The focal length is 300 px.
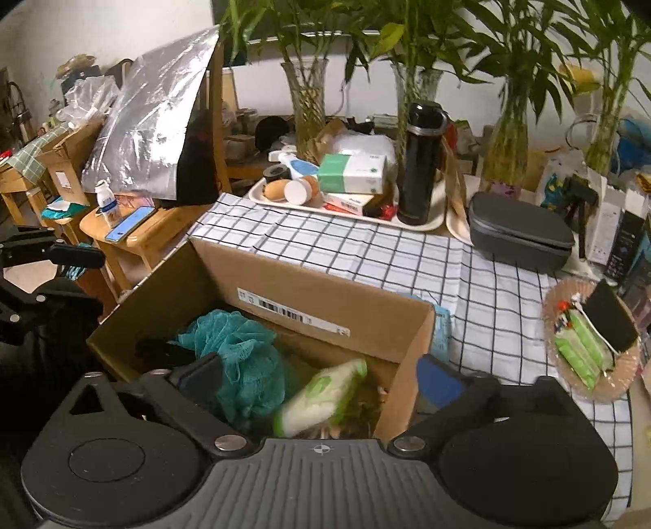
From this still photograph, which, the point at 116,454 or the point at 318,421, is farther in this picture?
the point at 318,421

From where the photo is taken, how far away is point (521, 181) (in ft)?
1.820

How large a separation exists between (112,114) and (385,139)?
914 mm

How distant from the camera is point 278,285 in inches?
11.22

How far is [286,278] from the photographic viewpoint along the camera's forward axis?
276 millimetres

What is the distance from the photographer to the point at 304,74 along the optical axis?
1.892 ft

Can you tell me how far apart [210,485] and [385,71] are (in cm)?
124.7

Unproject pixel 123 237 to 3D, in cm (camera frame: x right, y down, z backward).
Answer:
(-50.6, -11.6, -65.4)

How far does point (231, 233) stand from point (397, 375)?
451 millimetres

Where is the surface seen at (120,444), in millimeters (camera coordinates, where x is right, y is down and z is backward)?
(-43, 35, -48)

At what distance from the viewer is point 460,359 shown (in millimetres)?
364

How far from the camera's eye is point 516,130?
0.491 meters

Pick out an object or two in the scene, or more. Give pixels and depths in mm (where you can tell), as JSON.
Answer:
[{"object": "black flask", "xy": [419, 162], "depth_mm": 484}, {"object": "tray", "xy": [350, 215], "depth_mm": 580}, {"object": "teal mesh bath sponge", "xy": [240, 350]}, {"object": "grey case", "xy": [517, 235], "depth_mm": 426}, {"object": "open cardboard box", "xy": [309, 292], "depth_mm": 273}]

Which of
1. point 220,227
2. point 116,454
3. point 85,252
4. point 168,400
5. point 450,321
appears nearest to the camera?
point 116,454

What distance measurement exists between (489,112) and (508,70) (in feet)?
1.680

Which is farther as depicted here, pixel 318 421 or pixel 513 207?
pixel 513 207

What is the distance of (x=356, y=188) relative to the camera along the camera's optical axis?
583 millimetres

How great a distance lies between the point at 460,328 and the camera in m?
0.400
